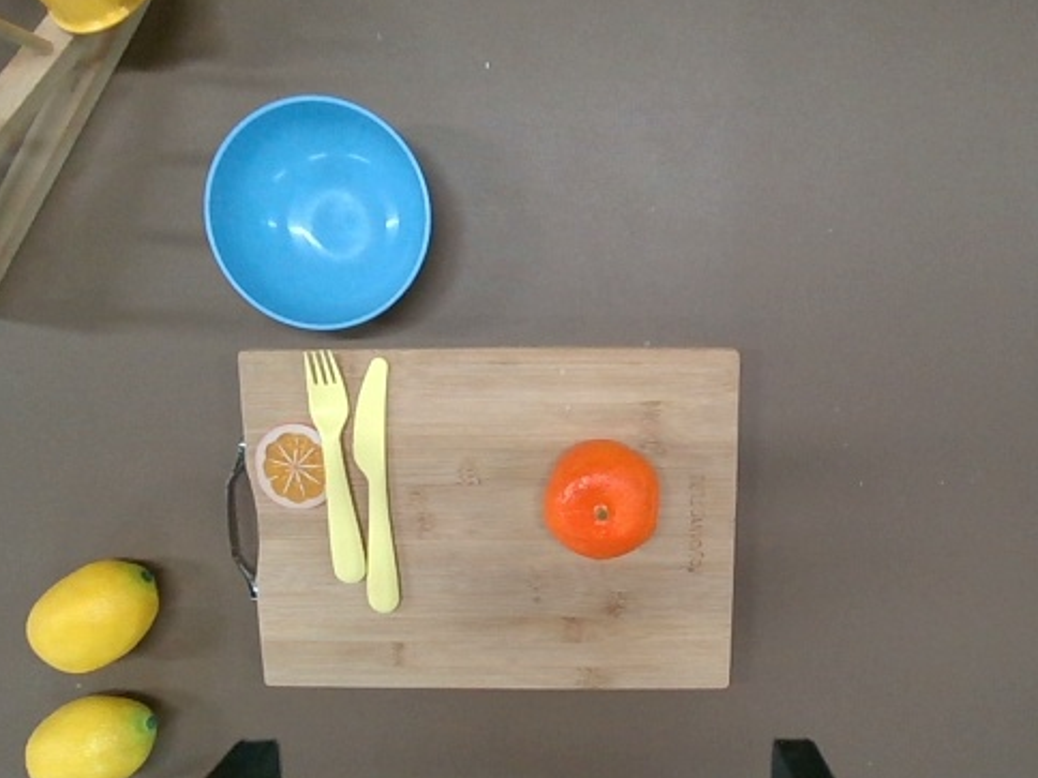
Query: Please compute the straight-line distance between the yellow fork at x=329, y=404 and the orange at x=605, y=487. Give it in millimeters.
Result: 194 millimeters.
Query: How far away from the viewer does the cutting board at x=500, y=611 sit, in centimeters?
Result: 58 centimeters.
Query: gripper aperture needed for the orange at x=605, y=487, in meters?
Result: 0.07 meters.
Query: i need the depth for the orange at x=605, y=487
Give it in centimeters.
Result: 50 centimeters.
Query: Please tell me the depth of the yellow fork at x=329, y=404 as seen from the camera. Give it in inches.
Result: 22 inches.
